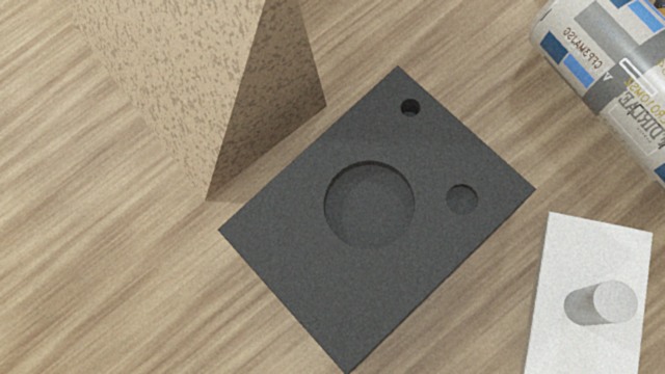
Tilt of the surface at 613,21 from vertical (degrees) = 77
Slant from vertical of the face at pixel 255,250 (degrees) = 90
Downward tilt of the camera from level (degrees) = 74
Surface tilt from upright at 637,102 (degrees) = 41
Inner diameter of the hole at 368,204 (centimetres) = 4
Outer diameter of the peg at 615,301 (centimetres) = 2
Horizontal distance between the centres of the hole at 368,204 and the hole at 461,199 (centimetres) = 4
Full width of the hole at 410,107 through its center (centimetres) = 1
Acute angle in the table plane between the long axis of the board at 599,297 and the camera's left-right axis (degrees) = 76
